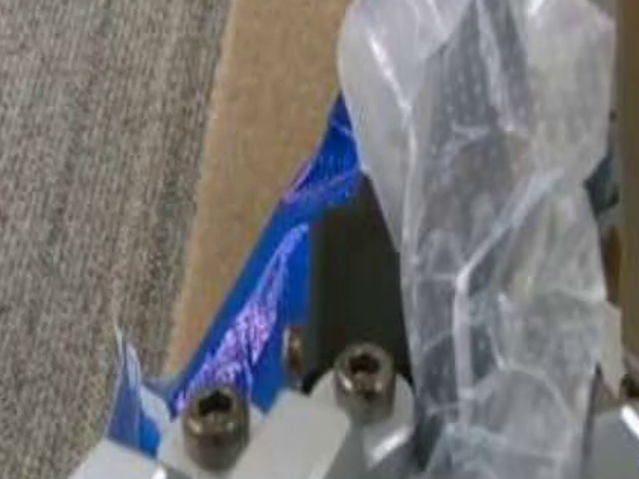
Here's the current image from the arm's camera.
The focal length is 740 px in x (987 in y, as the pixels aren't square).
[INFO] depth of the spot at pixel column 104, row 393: 17 inches
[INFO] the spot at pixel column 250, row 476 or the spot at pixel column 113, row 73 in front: the spot at pixel column 250, row 476
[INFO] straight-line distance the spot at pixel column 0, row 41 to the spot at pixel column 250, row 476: 18 inches
